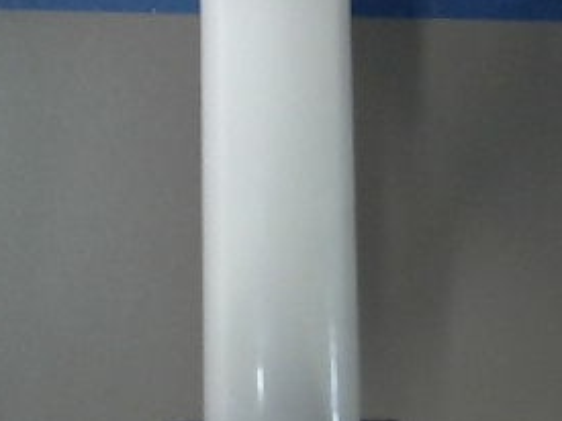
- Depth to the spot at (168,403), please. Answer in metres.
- 0.227 metres or so.
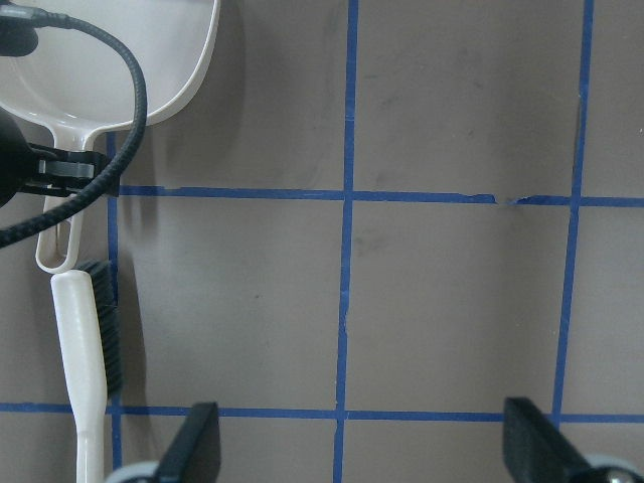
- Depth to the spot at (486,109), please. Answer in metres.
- 0.472 metres or so.
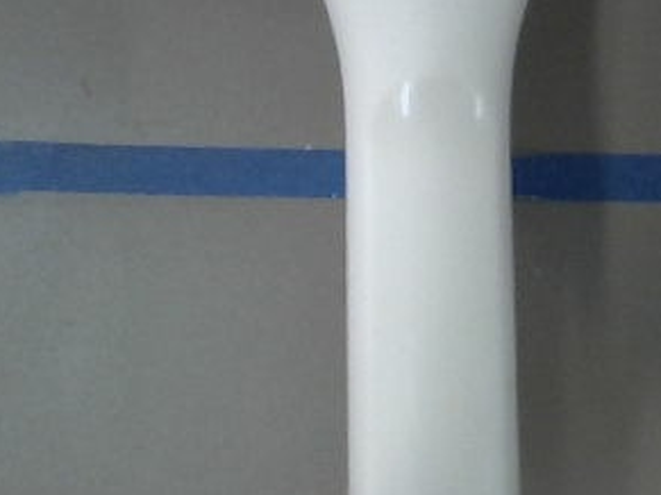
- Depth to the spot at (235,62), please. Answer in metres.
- 0.209 metres or so.
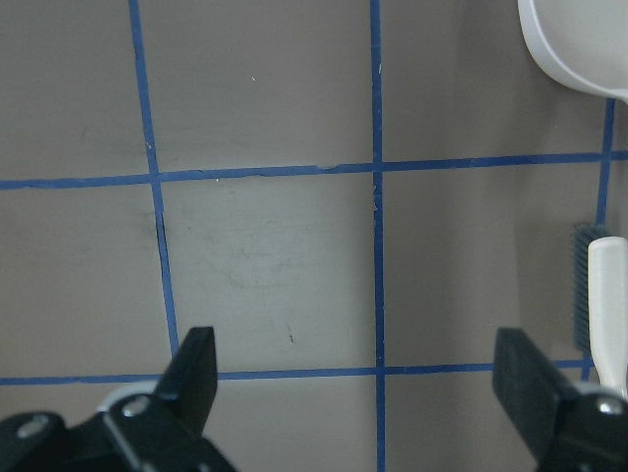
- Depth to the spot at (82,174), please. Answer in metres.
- 0.497 metres or so.
